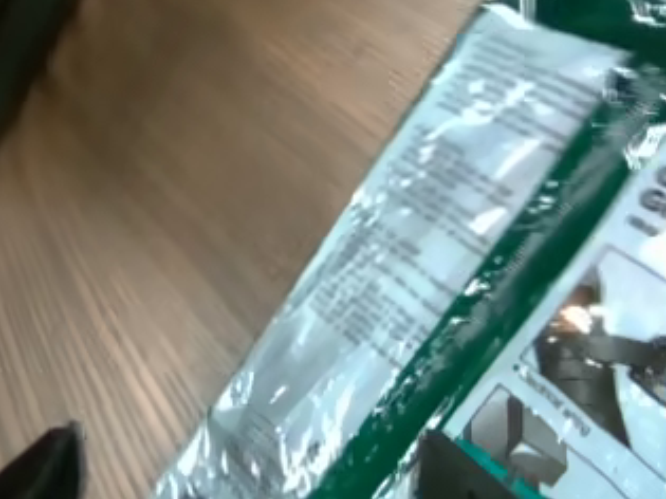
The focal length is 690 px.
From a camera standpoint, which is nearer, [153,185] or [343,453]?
[343,453]

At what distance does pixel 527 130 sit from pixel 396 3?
8.1 cm

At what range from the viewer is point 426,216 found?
0.219m

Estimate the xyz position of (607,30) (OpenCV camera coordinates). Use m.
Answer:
(0.077, -0.062, 0.202)

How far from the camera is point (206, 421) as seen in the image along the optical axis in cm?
25.0

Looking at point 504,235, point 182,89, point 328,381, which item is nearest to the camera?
point 504,235

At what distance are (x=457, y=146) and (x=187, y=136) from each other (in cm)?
13.9

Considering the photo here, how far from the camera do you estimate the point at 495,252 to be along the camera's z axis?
8.08 inches

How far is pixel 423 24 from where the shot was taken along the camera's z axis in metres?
0.246

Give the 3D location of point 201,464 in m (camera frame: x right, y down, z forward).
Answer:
(-0.048, 0.077, 0.248)

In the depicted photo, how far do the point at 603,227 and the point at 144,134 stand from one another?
216 mm

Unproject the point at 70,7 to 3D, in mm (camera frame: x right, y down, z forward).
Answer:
(-155, -144, 383)

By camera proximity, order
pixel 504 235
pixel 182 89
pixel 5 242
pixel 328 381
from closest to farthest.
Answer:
pixel 504 235
pixel 328 381
pixel 182 89
pixel 5 242

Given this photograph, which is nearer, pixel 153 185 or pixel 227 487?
pixel 227 487

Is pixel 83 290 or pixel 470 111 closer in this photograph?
pixel 470 111

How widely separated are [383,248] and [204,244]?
0.310ft

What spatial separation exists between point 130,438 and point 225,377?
0.201 ft

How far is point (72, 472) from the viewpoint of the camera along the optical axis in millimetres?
90

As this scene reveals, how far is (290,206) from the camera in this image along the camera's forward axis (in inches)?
10.44

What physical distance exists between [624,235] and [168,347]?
0.604 feet

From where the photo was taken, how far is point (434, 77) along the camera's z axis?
9.09 inches

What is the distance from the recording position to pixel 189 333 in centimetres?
28.4

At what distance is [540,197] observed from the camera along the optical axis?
0.659ft
